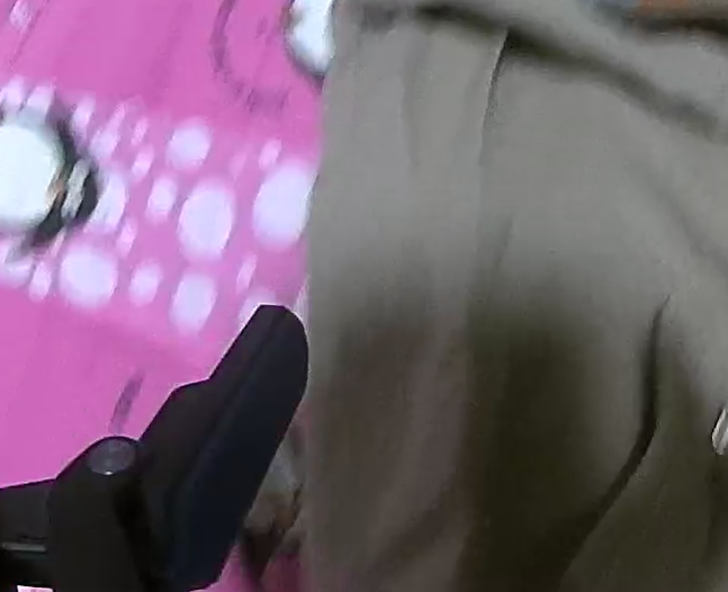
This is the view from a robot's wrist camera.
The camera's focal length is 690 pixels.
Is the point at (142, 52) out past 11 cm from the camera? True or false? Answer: true
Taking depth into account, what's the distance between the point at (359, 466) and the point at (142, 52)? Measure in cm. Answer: approx. 14.4 cm
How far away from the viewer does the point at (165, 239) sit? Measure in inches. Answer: approx. 7.7 in
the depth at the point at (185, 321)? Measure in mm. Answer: approx. 191 mm
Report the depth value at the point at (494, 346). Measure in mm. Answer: approx. 171 mm
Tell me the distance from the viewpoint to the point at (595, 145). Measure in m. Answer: approx. 0.181 m
